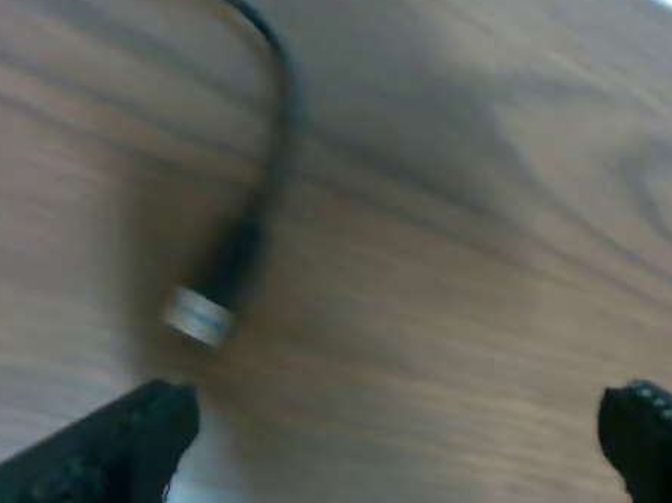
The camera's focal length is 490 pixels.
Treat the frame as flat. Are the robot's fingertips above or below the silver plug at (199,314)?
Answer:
Below.
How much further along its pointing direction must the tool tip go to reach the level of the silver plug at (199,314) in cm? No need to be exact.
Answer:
6 centimeters.
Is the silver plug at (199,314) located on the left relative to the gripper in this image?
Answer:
Yes.
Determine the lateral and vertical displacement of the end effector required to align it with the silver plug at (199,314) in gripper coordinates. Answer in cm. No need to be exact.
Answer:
Left 6 centimeters, down 2 centimeters.
